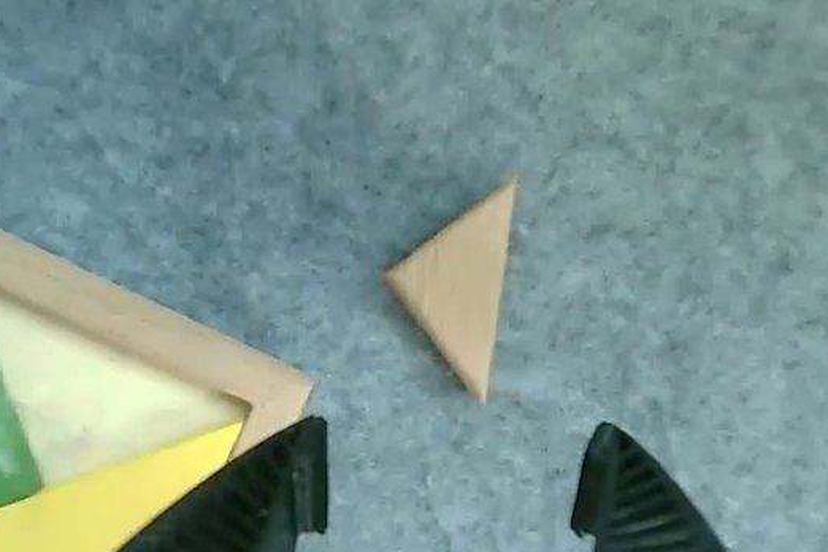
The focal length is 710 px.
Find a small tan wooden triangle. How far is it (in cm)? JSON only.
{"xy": [465, 287], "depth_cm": 15.1}
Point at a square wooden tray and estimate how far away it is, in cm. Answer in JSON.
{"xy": [89, 305], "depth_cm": 14.6}
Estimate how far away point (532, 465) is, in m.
0.160
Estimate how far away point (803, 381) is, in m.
0.164
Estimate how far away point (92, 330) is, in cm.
14.7
